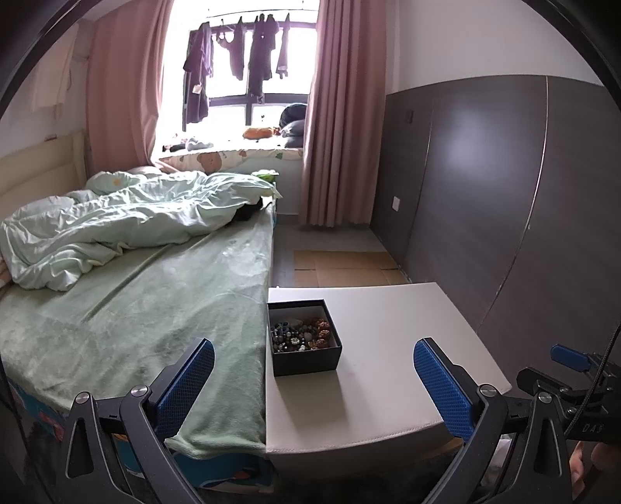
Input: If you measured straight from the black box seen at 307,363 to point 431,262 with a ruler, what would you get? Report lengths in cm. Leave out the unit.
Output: 101.3
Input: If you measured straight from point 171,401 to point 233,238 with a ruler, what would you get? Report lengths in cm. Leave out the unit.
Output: 72.2
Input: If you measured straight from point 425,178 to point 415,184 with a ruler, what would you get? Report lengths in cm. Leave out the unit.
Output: 11.8
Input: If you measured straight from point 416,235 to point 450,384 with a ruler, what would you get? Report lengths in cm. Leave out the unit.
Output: 134.0
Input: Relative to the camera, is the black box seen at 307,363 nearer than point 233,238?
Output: yes
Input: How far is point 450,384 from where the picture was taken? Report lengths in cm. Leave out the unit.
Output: 6.9
